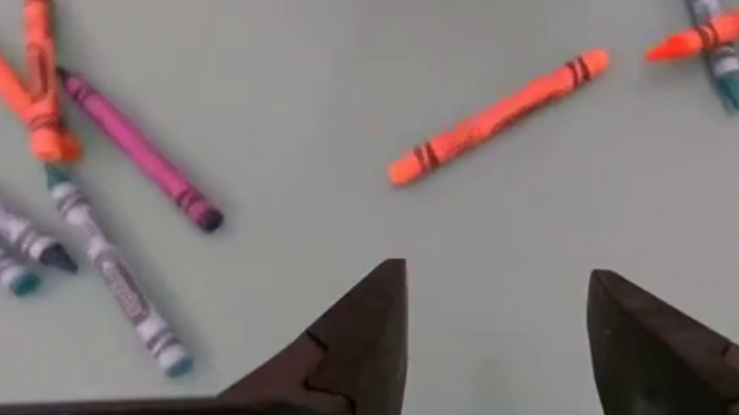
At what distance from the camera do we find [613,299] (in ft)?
0.289

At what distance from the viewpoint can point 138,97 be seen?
22.5 centimetres

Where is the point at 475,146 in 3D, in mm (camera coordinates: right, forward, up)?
(37, 195, 21)

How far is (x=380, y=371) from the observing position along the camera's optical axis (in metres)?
0.079

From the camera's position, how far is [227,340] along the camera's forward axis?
7.57 inches

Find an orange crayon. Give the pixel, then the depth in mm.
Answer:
(498, 115), 192 mm

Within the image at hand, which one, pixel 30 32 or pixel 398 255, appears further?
pixel 30 32

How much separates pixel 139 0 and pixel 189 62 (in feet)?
0.122

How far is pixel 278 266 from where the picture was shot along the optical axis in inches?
7.72

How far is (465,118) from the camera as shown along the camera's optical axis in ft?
0.651

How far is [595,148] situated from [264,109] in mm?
118

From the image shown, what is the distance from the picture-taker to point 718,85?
18.4 cm

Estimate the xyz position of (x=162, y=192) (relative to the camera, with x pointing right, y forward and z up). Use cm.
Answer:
(-7.1, 21.2, 0.5)

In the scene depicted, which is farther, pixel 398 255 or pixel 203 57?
pixel 203 57

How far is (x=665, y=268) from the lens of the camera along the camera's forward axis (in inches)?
6.74

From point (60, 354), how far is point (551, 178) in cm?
17.1

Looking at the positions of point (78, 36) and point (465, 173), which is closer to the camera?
point (465, 173)

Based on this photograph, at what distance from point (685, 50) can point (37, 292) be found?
0.232 meters
